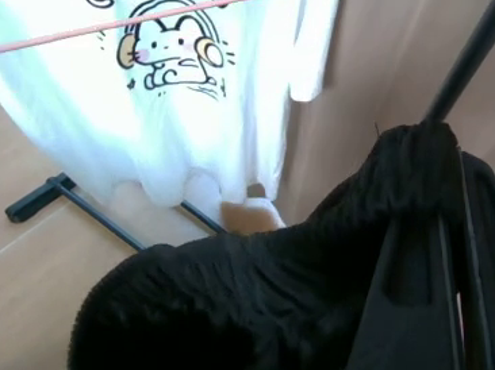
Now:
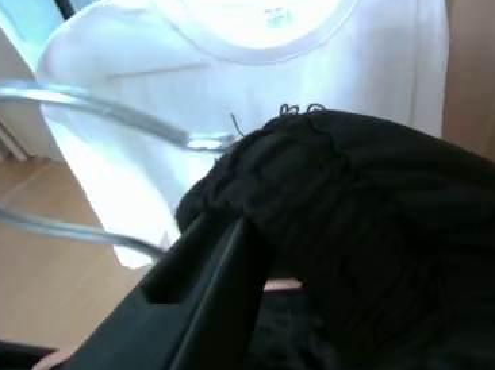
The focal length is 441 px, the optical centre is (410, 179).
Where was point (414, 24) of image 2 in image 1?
out of view
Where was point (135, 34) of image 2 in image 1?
out of view
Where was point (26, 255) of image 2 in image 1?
out of view
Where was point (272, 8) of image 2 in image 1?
out of view
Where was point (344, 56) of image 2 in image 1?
out of view
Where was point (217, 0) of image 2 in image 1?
out of view
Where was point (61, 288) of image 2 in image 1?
out of view
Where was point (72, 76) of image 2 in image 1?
out of view
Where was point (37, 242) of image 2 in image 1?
out of view
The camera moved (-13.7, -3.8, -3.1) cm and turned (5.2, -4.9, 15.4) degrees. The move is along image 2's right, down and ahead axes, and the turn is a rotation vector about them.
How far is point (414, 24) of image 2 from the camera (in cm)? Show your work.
In image 1: out of view, so can't triangulate
Depth by eye ≈ 57.5 cm
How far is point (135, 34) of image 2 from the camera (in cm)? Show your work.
In image 1: out of view, so can't triangulate
Depth by eye ≈ 40.2 cm
